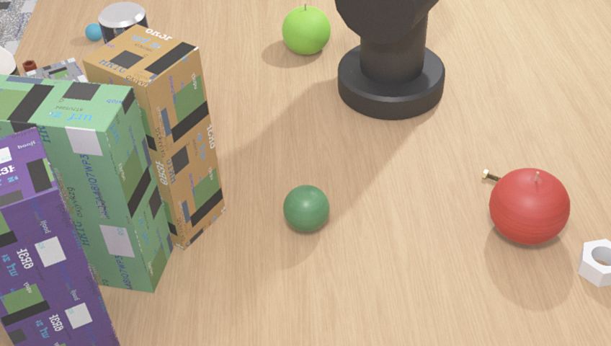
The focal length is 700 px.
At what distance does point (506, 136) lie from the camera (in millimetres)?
820

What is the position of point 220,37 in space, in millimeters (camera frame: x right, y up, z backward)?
(-120, 192, -996)

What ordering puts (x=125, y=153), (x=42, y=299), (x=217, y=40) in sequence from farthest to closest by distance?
(x=217, y=40)
(x=125, y=153)
(x=42, y=299)

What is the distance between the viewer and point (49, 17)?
105.3 centimetres

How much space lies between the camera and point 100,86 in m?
0.575

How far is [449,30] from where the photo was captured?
3.241 feet

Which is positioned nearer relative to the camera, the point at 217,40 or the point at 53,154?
the point at 53,154

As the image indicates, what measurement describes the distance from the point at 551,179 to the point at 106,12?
513mm

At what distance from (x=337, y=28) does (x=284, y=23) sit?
102 millimetres

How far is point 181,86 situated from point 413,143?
31.6cm

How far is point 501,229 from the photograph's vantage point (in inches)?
26.82

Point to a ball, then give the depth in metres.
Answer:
[306,207], 0.691 metres

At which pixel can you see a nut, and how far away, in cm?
(592,267), 65.2 cm

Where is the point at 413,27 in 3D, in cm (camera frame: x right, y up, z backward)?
(12.3, 16.4, -79.3)

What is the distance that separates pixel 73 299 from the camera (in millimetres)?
547

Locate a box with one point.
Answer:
(168,122)

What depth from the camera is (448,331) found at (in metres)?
0.631

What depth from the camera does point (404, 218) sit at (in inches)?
28.80

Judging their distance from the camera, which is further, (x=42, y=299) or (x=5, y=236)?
(x=42, y=299)

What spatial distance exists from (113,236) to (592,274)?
44.2 centimetres
